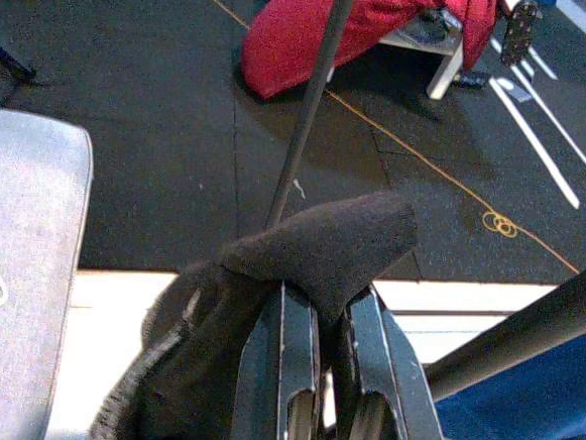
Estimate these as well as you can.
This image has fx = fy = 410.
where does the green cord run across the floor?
the cord is actually orange-yellow, and it runs diagonally across the dark floor toward the right side.
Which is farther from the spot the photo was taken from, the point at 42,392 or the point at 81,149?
The point at 81,149.
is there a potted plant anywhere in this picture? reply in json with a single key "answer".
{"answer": "no"}
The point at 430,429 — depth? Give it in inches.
About 2.4 in.
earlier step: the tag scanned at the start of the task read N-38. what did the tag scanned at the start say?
the tag read N-38.
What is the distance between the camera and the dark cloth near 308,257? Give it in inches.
About 3.3 in.
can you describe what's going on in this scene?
a gripper is at the bottom of the view with a dark piece of cloth at its jaws, above a white surface. behind it is a dark floor with an orange-yellow cord running across it and white stripes at the upper right. there's also a big red item near the top, a dark pole in the middle and a pale grey panel on the left.
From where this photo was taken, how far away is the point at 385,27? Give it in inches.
About 44.9 in.
